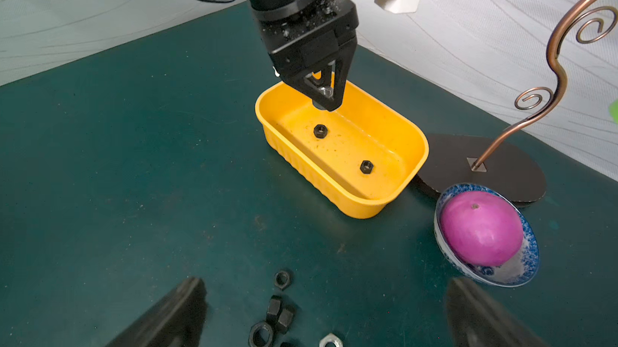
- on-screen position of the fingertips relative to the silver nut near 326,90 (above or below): Below.
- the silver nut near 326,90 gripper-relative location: Right 4 mm / up 28 mm / forward 178 mm.
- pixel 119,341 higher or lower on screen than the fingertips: Lower.
